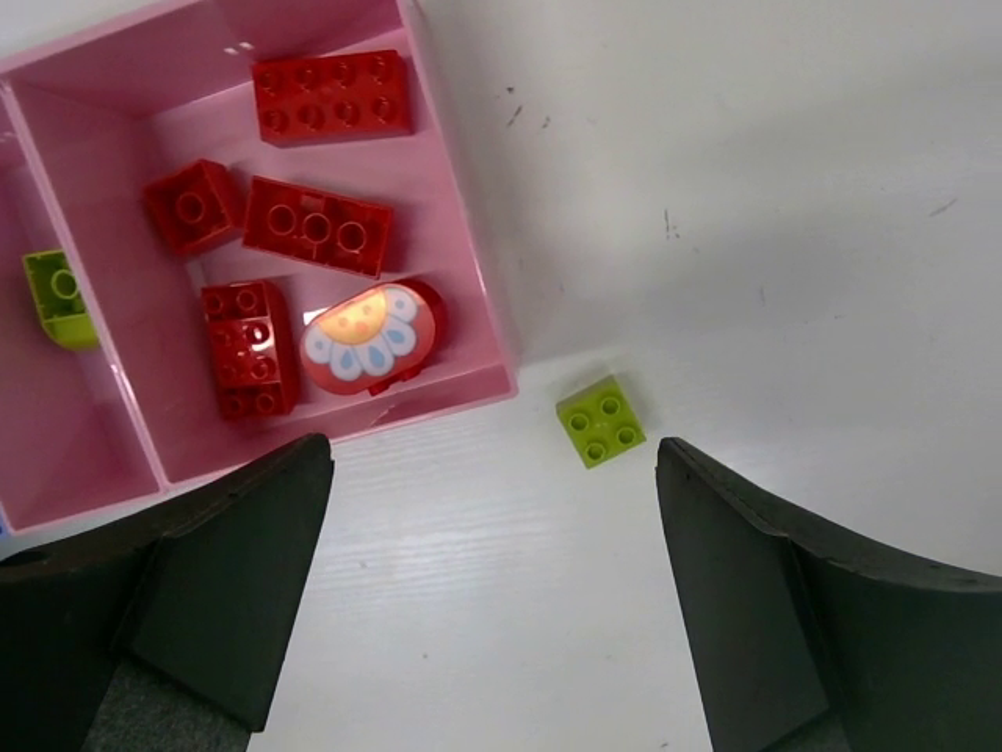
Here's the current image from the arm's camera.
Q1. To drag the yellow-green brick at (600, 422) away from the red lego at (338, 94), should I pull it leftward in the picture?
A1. no

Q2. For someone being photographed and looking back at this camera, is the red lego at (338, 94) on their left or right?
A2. right

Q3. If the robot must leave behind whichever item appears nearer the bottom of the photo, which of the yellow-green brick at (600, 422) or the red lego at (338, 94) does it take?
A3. the red lego

